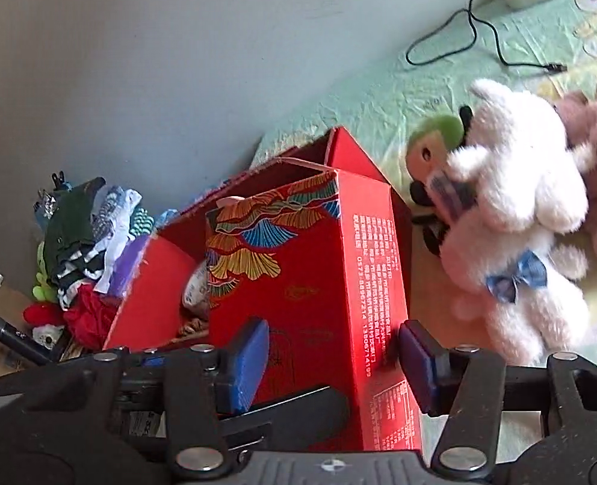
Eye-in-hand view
I want the one farther from the camera, the spot at pixel column 437, row 131 or the spot at pixel column 451, row 362.
A: the spot at pixel column 437, row 131 B: the spot at pixel column 451, row 362
=> A
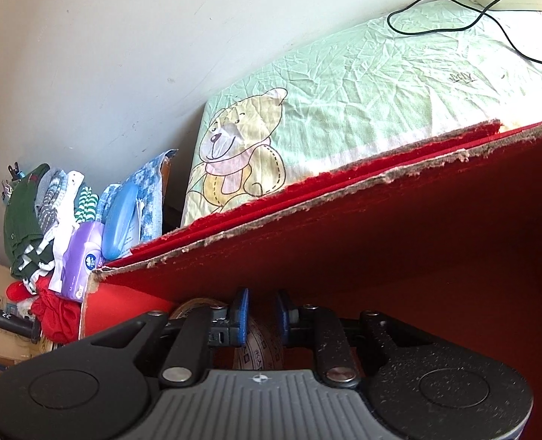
I want the one farther from the camera, the spot at pixel column 216, row 145 or the spot at pixel column 337, row 235.
A: the spot at pixel column 216, row 145 B: the spot at pixel column 337, row 235
=> A
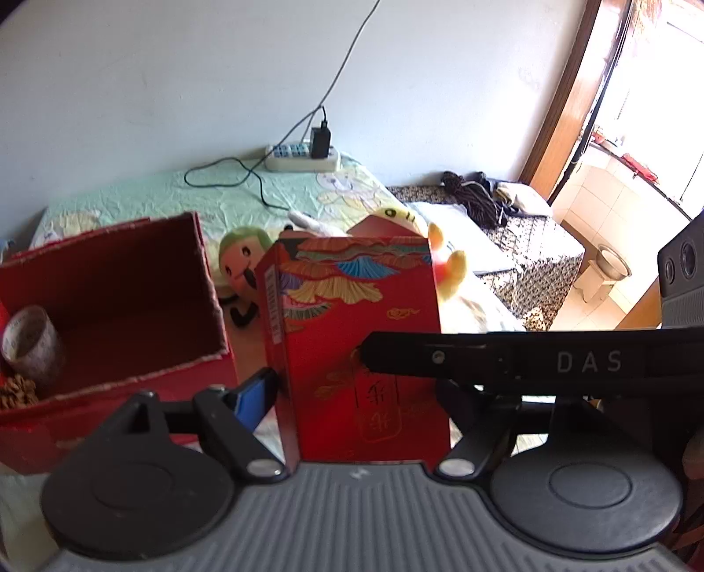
I want the one farther from the camera, the spot at pixel column 215, row 78 or the spot at pixel column 575, row 285.
A: the spot at pixel column 575, row 285 B: the spot at pixel column 215, row 78
=> A
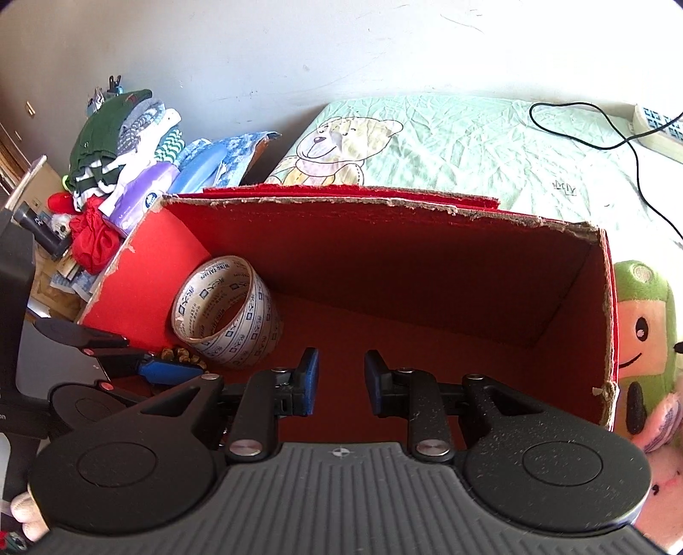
I want the one farther from the camera, the spot at pixel column 290, row 204 or the spot at pixel column 313, row 157.
A: the spot at pixel column 313, row 157 B: the spot at pixel column 290, row 204
=> A
